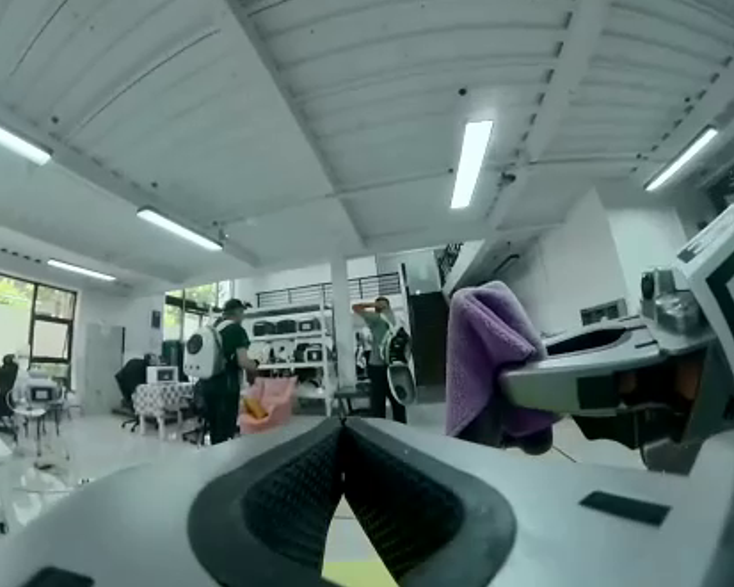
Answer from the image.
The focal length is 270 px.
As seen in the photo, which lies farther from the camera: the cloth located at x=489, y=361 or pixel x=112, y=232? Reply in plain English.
Seen from the camera, of the cloth located at x=489, y=361 and pixel x=112, y=232 the further one is pixel x=112, y=232.
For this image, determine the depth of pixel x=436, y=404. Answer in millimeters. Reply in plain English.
Seen from the camera, pixel x=436, y=404 lies at a depth of 4200 millimeters.
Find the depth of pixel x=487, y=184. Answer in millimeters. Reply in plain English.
The camera sees pixel x=487, y=184 at a depth of 3198 millimeters.
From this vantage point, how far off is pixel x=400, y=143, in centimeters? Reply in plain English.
Pixel x=400, y=143 is at a depth of 238.7 centimeters.
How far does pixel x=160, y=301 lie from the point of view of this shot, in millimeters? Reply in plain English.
The distance between the lens and pixel x=160, y=301 is 4955 millimeters.
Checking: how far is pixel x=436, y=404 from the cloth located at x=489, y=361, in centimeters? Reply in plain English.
The estimated distance from the cloth located at x=489, y=361 to pixel x=436, y=404 is 449.6 centimeters.
